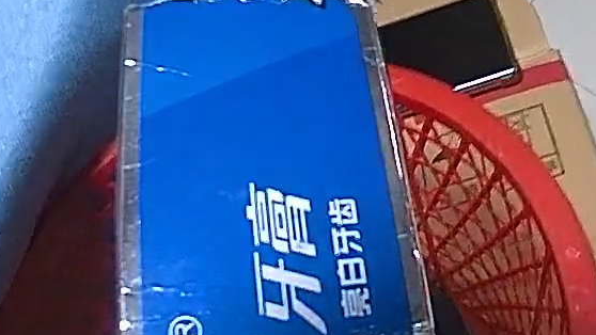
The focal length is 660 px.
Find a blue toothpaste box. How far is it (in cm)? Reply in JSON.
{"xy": [271, 258], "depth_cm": 8.6}
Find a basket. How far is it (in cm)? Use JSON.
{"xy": [538, 237], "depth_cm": 18.6}
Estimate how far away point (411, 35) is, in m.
0.421
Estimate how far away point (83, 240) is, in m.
0.281
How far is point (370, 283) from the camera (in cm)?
8.5
